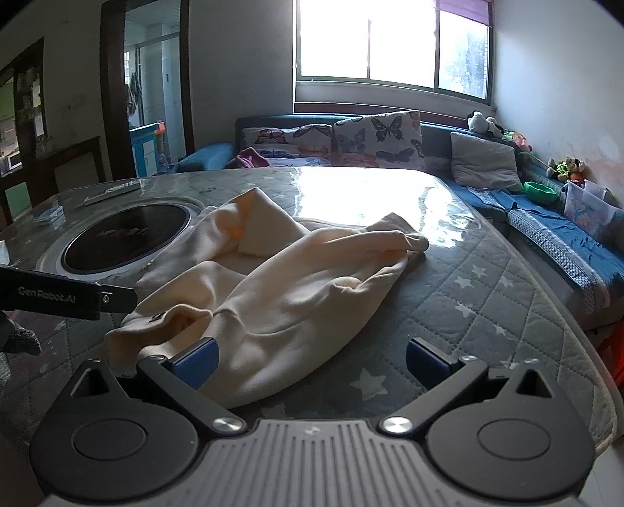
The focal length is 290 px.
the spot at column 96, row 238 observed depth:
39.2 cm.
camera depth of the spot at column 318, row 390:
18.6 cm.
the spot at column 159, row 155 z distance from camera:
316.2 cm.
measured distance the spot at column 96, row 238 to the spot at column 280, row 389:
42.8 cm.
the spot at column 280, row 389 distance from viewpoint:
17.8 cm.
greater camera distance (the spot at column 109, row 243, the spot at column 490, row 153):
The spot at column 490, row 153.
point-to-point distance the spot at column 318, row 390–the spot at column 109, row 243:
39.5 cm.
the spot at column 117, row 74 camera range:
162.6 cm.
